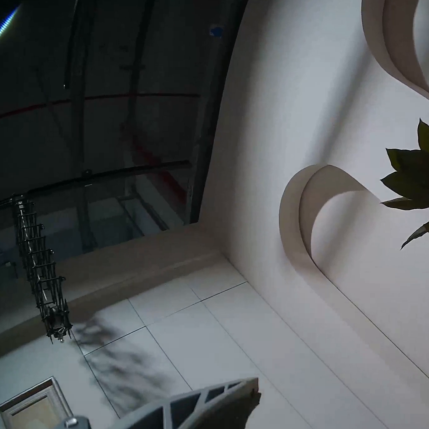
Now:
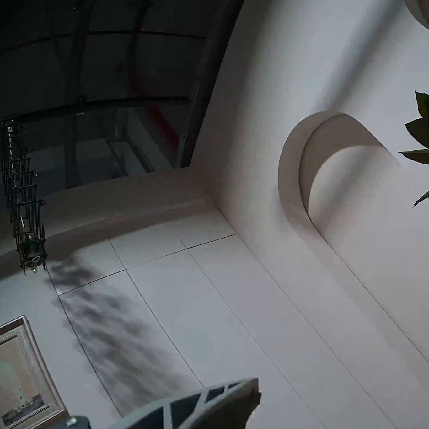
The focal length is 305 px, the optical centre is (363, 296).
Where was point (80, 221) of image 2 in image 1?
[99, 283]
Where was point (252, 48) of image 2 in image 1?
[242, 110]
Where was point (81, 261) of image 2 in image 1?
[102, 322]
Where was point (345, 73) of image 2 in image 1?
[328, 128]
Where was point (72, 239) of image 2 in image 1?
[92, 301]
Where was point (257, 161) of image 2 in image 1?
[259, 214]
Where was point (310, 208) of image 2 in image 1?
[313, 253]
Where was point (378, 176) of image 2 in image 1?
[371, 218]
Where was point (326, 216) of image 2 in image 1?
[328, 258]
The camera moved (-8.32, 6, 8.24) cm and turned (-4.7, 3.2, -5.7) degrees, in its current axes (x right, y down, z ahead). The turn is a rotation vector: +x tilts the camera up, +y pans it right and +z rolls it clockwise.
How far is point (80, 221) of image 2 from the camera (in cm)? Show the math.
Match in image 1: (99, 283)
Lens distortion: too large to triangulate
Estimated depth ≈ 159.6 cm
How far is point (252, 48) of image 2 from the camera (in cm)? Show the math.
Match in image 1: (242, 110)
Lens distortion: too large to triangulate
Estimated depth ≈ 158.9 cm
